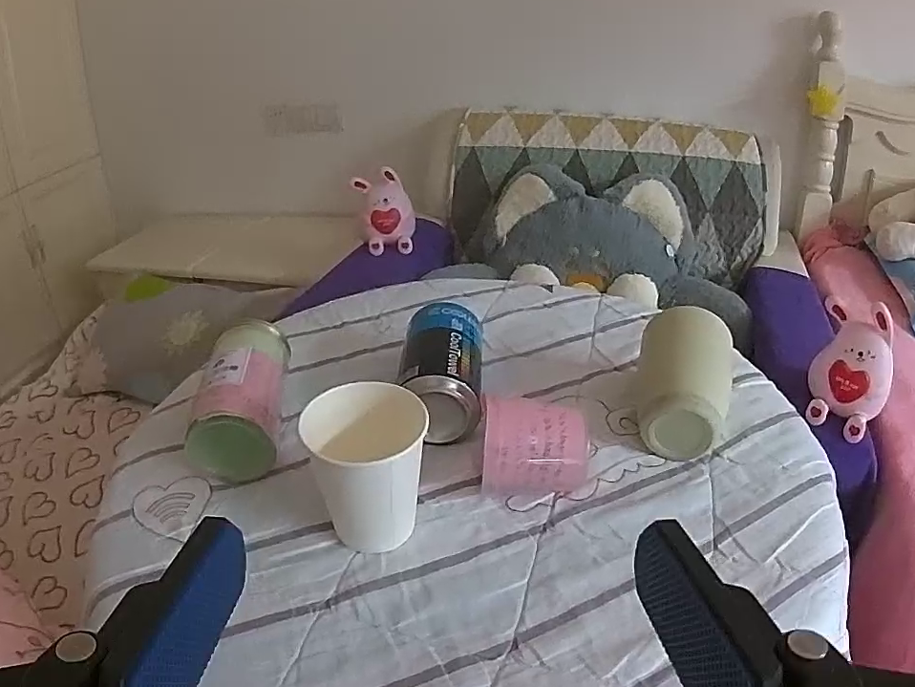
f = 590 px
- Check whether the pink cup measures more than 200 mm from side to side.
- No
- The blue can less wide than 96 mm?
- Yes
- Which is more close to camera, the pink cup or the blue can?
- Pretty sure it's the pink cup.
